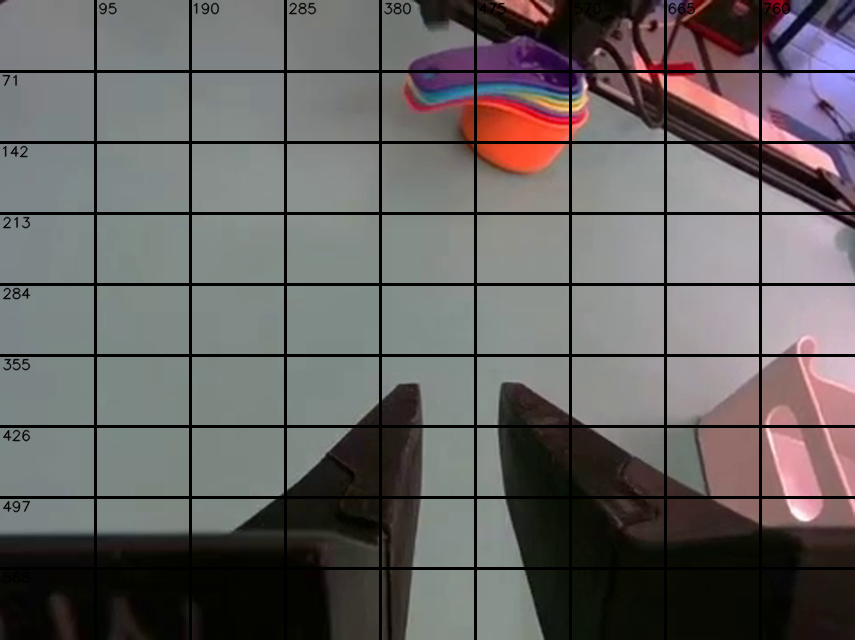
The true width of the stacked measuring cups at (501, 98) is 10.6 centimetres.
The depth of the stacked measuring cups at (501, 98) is 37.6 centimetres.
